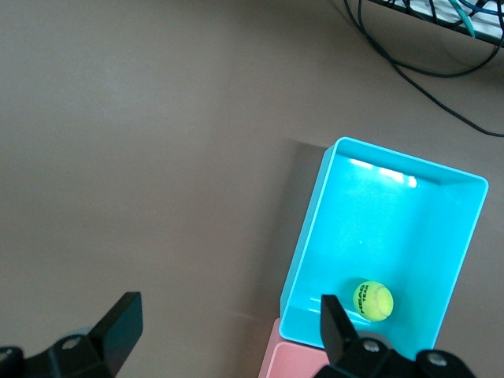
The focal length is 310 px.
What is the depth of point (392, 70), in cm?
53.8
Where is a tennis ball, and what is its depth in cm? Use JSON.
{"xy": [373, 301], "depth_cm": 49.6}
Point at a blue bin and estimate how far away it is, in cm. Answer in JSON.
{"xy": [390, 220], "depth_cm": 54.9}
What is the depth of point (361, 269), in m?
0.554
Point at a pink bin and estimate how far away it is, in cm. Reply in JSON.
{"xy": [287, 360], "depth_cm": 55.6}
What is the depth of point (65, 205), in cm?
54.8
